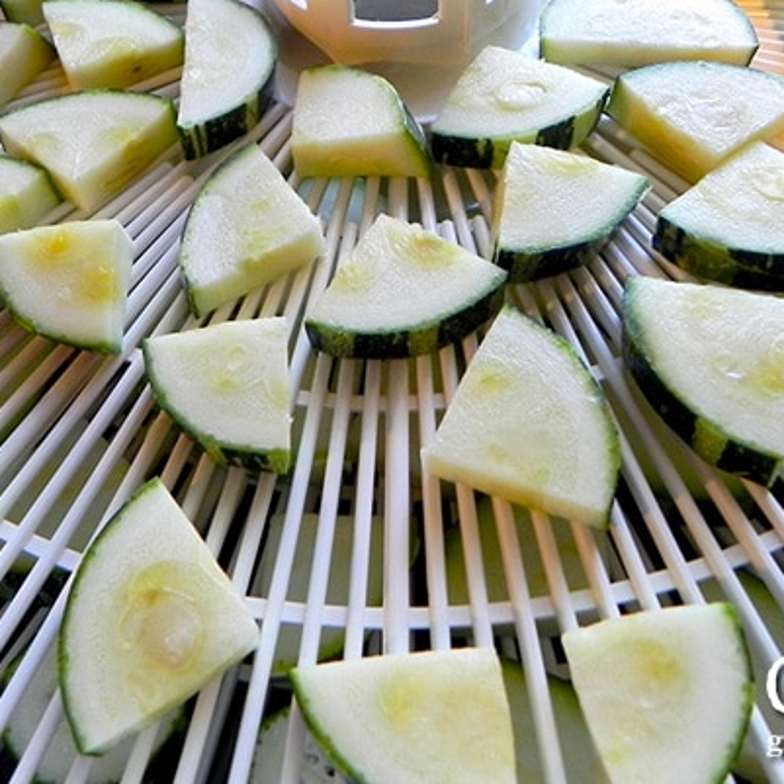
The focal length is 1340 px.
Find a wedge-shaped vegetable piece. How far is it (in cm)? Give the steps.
Location: (145, 622)
Edge pixels: (102, 751), (180, 507)
Size in the image = sqrt((180 - 102)**2 + (751 - 507)**2) = 256 px
Real size ~ 4.0 cm
Distance from the camera = focal length * real size / size in the image = 1340 * 4.0 / 256 = 20.9 cm
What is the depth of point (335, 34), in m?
0.290
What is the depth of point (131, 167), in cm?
27.8
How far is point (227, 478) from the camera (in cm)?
23.5
